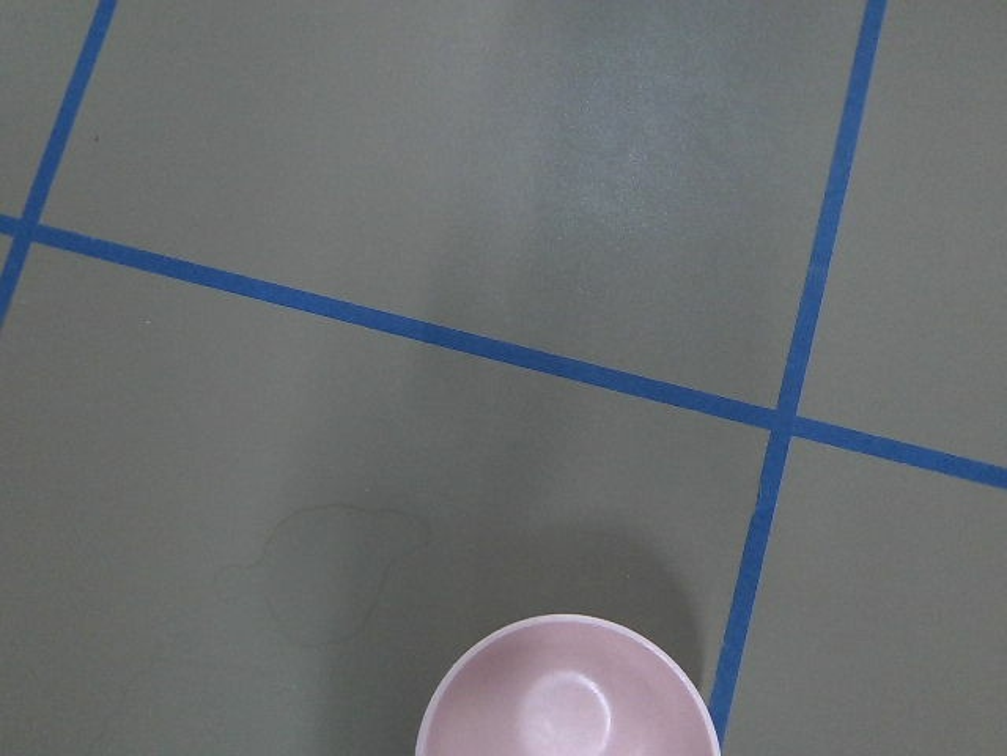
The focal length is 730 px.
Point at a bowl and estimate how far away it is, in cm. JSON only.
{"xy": [557, 684], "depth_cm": 34.1}
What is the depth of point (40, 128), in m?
0.387
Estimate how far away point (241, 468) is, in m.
0.363
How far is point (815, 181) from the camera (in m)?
0.363
